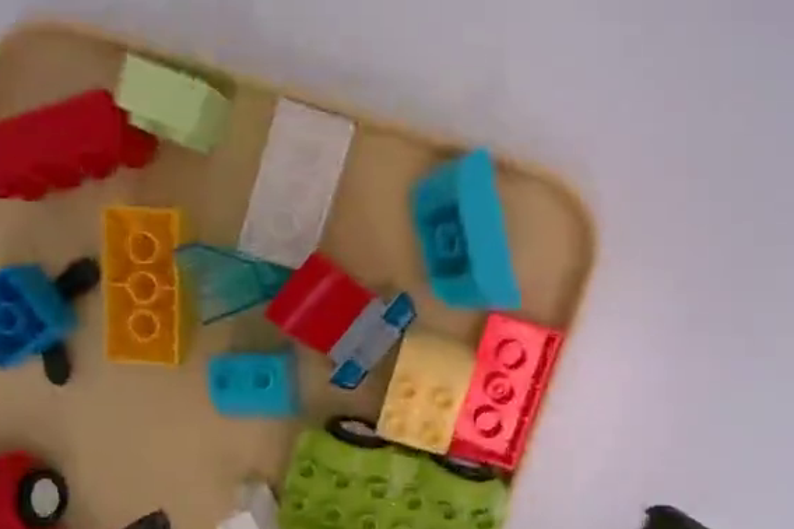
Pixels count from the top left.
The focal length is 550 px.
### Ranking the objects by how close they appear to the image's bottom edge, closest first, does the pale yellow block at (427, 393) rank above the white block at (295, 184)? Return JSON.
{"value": "yes"}

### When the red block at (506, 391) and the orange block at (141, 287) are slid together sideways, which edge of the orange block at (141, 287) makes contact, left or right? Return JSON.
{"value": "right"}

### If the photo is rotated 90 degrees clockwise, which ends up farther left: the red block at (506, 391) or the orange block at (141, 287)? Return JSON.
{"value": "the red block"}

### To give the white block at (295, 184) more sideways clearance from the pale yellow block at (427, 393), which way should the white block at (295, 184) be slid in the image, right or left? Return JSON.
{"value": "left"}

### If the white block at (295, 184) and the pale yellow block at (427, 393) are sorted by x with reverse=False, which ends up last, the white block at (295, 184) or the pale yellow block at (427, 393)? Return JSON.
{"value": "the pale yellow block"}

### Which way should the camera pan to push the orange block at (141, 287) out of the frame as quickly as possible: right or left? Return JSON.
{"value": "right"}

